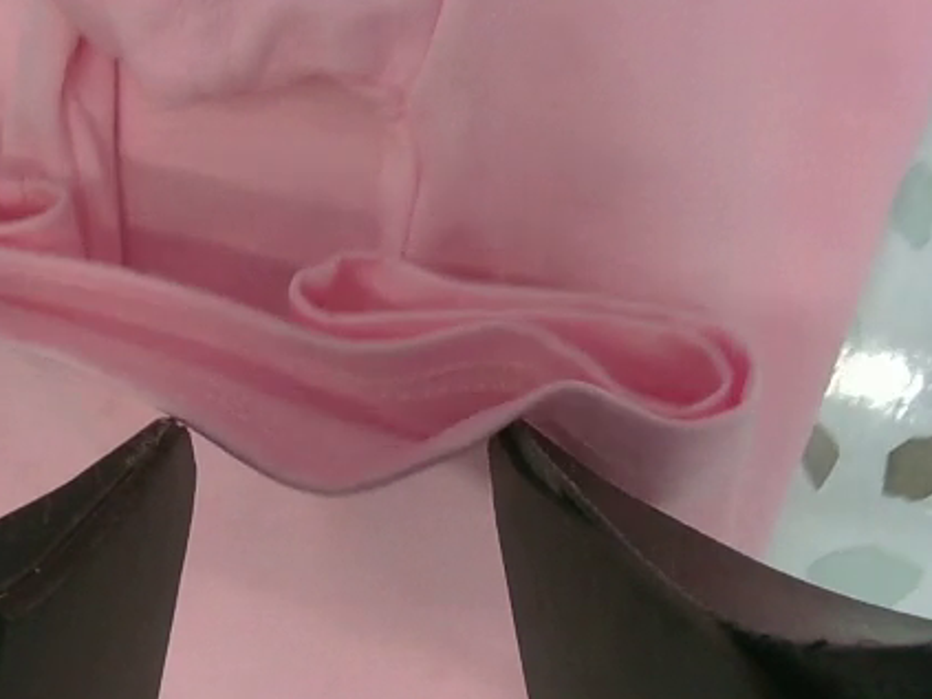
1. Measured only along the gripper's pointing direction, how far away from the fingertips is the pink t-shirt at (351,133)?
5.2 cm
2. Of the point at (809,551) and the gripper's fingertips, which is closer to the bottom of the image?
The point at (809,551)
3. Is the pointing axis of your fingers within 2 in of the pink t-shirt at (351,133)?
Yes
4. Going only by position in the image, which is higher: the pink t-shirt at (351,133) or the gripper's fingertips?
The pink t-shirt at (351,133)
